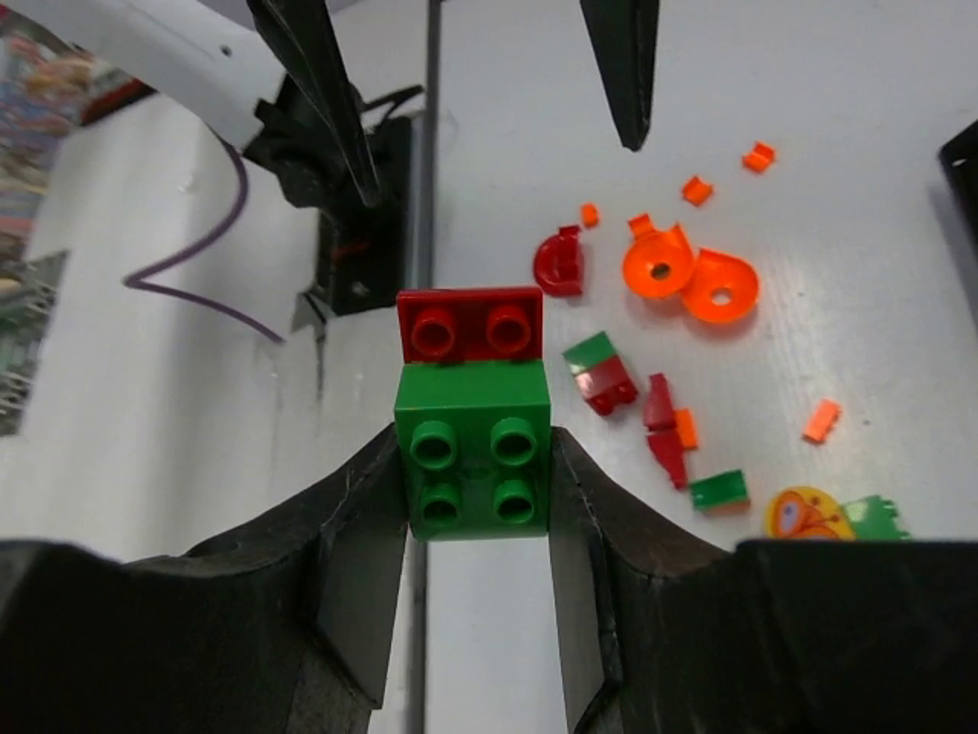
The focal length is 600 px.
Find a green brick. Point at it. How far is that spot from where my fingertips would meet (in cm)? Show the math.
Where the fingertips would meet: at (479, 438), depth ≈ 14.9 cm
Green brick: at (474, 419), depth ≈ 12.1 cm
Ahead = object depth − fingertip depth = 12.1 − 14.9 = -2.8 cm
Right of the fingertips ≈ 0.0 cm
Down from the fingertips ≈ -0.7 cm
Distance = √(ahead² + right² + down²) = √((-2.8)² + 0.0² + (-0.7)²) = 2.9 cm
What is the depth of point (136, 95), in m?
0.807
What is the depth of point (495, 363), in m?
0.132
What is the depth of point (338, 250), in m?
0.540
